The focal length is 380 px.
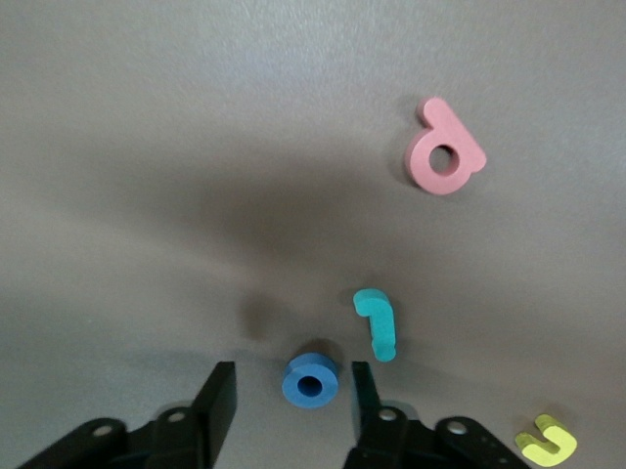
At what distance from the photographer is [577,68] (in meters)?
0.13

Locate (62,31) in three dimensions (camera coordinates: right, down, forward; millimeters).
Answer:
(-83, -68, 123)

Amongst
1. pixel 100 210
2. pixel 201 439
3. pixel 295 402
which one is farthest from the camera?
pixel 295 402

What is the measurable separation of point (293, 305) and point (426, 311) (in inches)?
2.27

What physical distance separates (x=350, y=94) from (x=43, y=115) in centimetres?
10.8

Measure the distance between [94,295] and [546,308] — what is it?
0.19 m

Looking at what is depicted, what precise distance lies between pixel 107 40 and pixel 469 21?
0.12m

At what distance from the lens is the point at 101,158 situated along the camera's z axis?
0.449 feet

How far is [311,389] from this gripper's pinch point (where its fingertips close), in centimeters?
1.0

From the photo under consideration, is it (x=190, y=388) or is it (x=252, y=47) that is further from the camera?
(x=190, y=388)

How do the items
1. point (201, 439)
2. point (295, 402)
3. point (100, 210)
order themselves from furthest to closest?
1. point (295, 402)
2. point (100, 210)
3. point (201, 439)

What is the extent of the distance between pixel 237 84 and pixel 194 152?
1.13 inches

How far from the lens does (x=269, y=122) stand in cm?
13.5

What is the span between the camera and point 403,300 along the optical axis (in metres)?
0.16

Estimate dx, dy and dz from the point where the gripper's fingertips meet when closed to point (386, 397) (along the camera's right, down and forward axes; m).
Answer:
(0.044, 0.013, 0.014)

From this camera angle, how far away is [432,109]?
0.427 feet

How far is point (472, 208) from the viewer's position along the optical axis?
149 mm

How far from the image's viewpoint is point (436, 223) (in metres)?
0.15

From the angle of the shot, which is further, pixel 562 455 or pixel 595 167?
pixel 562 455

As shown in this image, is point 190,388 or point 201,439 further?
point 190,388

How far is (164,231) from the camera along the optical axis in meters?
0.15

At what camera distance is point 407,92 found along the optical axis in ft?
0.44

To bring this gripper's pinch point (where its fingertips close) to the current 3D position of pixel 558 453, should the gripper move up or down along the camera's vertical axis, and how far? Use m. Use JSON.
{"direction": "down", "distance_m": 0.041}

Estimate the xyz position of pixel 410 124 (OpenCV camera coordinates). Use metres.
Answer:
(0.034, -0.042, 0.138)

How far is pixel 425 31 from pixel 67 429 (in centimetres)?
22.8

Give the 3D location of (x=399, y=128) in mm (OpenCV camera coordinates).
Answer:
(30, -40, 138)

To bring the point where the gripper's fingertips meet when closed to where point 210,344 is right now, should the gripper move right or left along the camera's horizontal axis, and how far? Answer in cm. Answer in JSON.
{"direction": "left", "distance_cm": 3.5}
